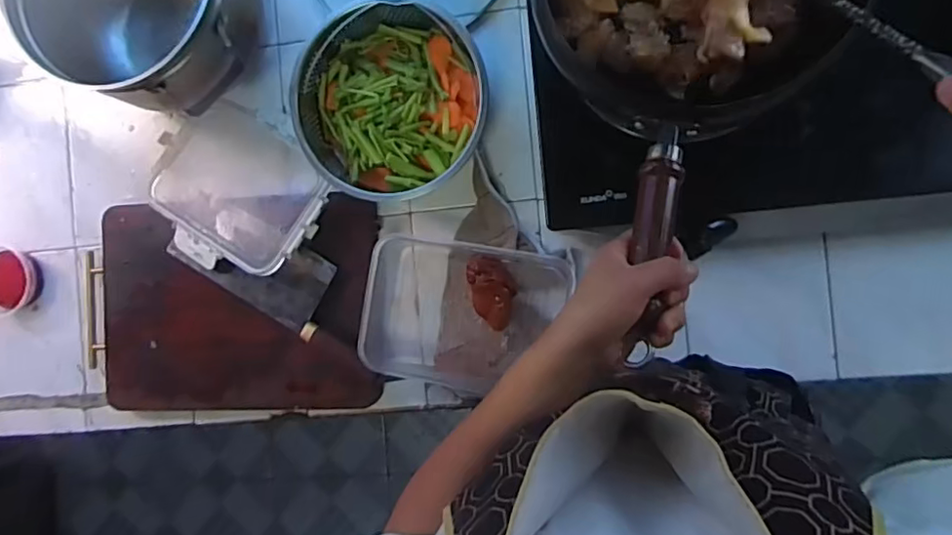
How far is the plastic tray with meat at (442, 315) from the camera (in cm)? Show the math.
Edge pixels: (365, 288), (575, 288)
Physical size: about 23.5 cm
Apparent size = 575 - 365 = 210 px
Focal length: about 590 px
Depth = focal length * physical size / apparent size = 590 * 23.5 / 210 = 66.0 cm
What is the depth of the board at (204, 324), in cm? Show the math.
Edge pixels: (102, 294), (364, 294)
Physical size: about 30.9 cm
Apparent size = 364 - 102 = 262 px
Depth = focal length * physical size / apparent size = 590 * 30.9 / 262 = 69.6 cm
